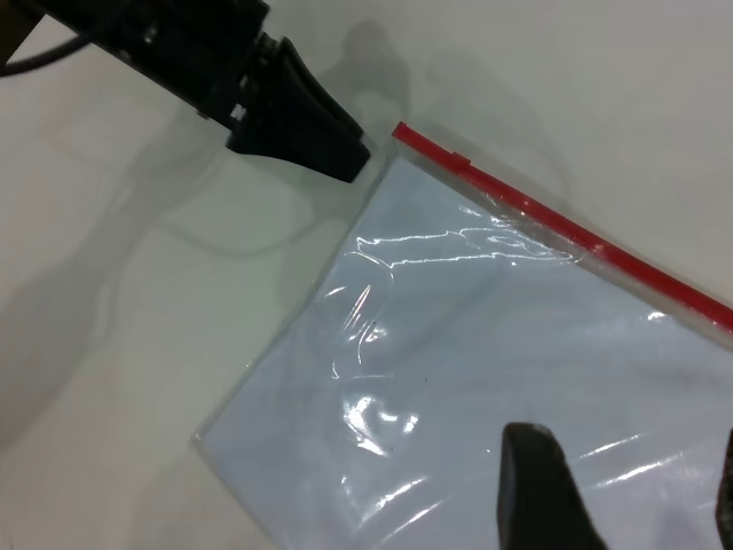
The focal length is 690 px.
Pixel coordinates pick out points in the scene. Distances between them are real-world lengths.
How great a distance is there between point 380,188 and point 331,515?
0.192 metres

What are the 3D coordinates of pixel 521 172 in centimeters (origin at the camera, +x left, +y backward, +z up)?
(-9.0, -39.2, 6.1)

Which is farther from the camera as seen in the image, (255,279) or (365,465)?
(255,279)

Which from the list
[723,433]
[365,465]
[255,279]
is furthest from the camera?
[255,279]

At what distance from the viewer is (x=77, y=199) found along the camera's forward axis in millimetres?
558

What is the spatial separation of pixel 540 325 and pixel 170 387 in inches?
9.40

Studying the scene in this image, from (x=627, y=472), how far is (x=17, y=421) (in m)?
0.409

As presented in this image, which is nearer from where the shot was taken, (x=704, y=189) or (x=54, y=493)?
(x=704, y=189)

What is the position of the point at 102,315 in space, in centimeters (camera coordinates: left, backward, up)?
(18.4, -50.1, -2.5)

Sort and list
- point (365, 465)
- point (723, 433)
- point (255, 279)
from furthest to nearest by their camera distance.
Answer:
point (255, 279)
point (365, 465)
point (723, 433)

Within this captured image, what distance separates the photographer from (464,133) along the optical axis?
16.51 inches

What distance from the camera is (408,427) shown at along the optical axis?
1.192ft

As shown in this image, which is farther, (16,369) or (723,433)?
(16,369)

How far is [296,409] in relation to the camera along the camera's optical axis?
39.8cm

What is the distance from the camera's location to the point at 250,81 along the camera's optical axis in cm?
33.0

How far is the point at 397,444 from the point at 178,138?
11.92 inches

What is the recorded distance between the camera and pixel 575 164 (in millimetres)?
379

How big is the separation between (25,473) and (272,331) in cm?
20.6

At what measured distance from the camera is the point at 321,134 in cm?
36.3

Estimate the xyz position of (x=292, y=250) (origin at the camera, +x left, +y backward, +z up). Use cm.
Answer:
(4.3, -44.3, 2.0)

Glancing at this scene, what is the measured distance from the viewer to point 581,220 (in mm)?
365

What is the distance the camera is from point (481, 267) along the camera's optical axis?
0.378 metres

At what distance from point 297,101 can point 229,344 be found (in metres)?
0.169
